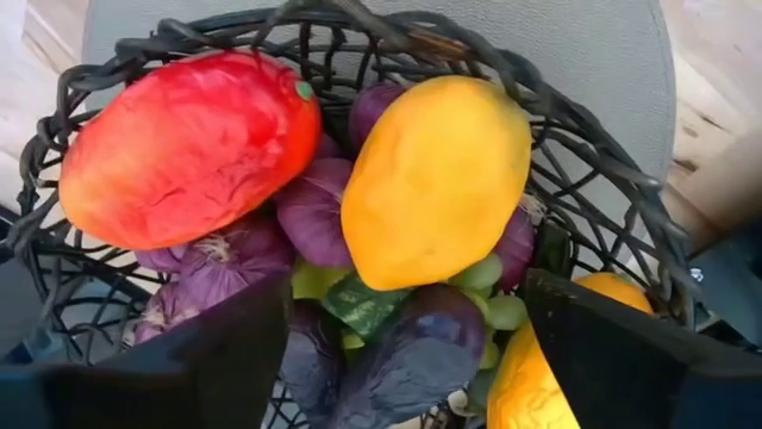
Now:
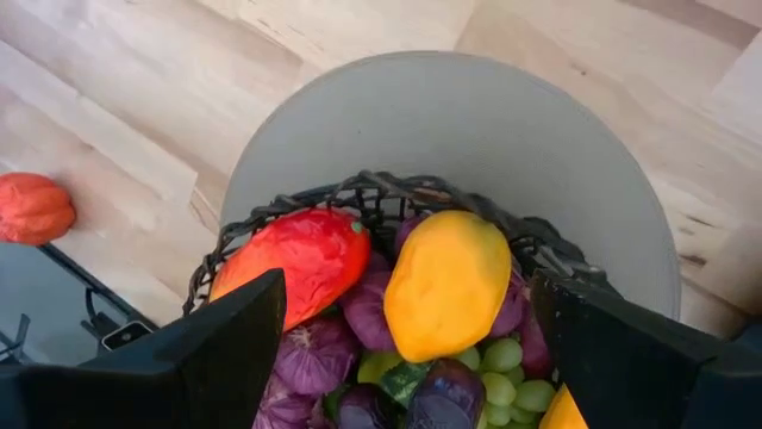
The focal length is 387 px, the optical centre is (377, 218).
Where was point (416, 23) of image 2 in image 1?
out of view
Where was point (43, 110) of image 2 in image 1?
out of view
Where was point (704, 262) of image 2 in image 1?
[694, 169]
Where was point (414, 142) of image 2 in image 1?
out of view
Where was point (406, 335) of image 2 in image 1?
[375, 257]
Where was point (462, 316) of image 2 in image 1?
[462, 238]
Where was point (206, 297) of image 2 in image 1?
[57, 185]
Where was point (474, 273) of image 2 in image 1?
[490, 178]
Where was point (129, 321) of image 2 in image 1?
out of view
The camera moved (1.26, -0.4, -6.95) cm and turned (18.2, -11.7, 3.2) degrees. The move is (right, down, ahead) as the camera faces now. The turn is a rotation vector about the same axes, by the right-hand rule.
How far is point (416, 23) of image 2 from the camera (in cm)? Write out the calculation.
Match in image 1: out of view, so can't triangulate
Estimated depth: about 27.6 cm
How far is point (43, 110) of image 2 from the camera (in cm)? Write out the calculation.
Match in image 1: out of view, so can't triangulate
Estimated depth: about 41.9 cm
